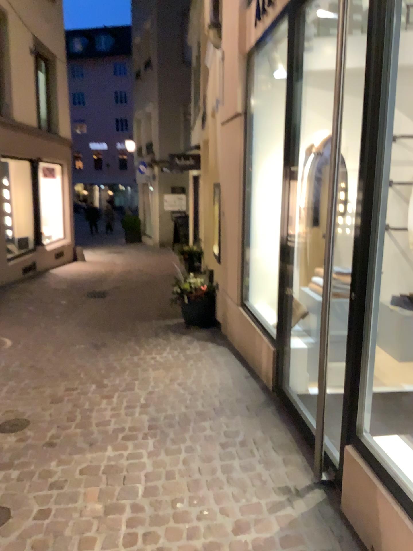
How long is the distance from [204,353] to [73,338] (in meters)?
1.47

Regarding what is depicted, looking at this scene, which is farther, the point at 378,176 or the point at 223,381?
the point at 223,381

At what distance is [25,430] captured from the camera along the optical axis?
288cm

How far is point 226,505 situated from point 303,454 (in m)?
0.62

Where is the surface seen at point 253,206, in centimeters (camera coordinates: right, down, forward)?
(45, -58, 428)

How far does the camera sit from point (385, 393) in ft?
11.0

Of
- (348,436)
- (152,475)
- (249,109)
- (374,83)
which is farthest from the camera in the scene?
(249,109)

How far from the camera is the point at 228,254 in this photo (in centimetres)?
423

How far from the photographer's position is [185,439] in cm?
269

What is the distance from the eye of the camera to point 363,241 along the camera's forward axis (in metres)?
1.85

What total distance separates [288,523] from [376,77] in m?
1.81

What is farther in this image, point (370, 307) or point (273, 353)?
point (273, 353)

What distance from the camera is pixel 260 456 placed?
249 centimetres

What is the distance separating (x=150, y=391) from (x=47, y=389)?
31.9 inches

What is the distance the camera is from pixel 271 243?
4.18 m

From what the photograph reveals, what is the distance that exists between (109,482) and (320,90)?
131 inches

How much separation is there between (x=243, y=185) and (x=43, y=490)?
2986 mm

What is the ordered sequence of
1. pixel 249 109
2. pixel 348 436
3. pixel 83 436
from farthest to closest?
1. pixel 249 109
2. pixel 83 436
3. pixel 348 436

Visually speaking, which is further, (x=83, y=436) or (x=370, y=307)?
(x=83, y=436)

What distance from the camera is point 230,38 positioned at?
382 cm

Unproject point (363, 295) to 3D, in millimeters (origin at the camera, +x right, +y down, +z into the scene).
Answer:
(635, 102, 1854)

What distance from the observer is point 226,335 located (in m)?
4.51

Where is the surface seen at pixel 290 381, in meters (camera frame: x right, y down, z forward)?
(0.60, 0.79, 3.28)
